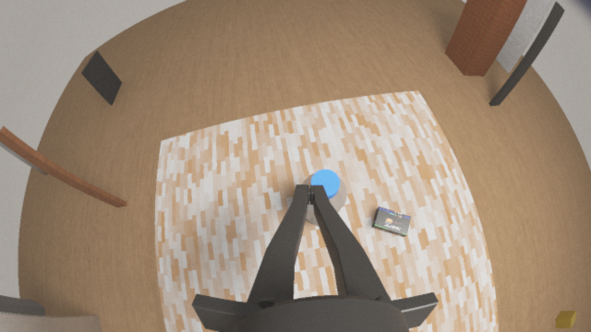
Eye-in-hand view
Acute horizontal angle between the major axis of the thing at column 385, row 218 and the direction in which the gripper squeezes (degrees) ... 19
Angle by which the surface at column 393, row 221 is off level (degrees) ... 0
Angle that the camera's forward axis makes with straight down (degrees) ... 25
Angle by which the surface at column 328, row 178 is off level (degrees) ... 0
